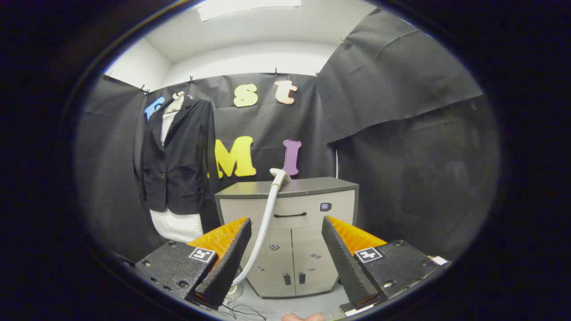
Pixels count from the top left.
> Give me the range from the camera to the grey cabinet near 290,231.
Around 46.9 centimeters.
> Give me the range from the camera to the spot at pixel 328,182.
Around 59.9 centimeters.
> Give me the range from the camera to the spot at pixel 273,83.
Around 101.8 centimeters.
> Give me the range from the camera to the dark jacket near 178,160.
Around 47.3 centimeters.
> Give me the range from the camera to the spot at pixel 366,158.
Around 67.0 centimeters.
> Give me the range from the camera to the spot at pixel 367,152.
Around 66.4 centimeters.
